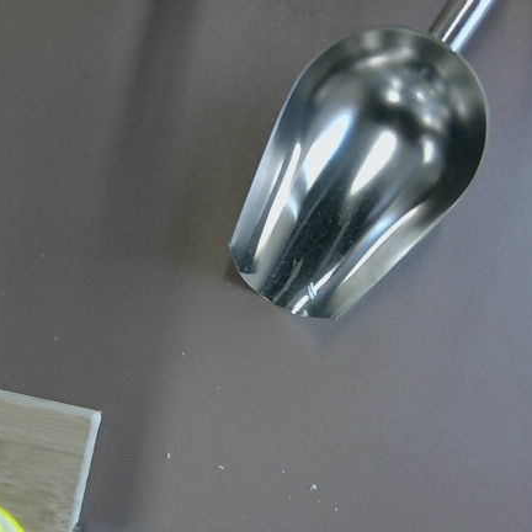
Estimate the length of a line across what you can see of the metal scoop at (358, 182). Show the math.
Physical size ≈ 15.5 cm
Endpoints: (298, 313), (433, 23)
Size in pixels = √((433 − 298)² + (313 − 23)²) = 320 px
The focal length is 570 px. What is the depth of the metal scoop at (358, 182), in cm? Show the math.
Depth = focal length × physical size / size in pixels = 570 × 15.5 / 320 = 27.6 cm
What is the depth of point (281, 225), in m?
0.290
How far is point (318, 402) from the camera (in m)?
0.318
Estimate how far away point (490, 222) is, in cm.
32.1
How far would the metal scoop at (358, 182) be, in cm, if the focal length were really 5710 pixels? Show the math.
Depth = focal length × physical size / size in pixels = 5710 × 15.5 / 320 = 276.6 cm
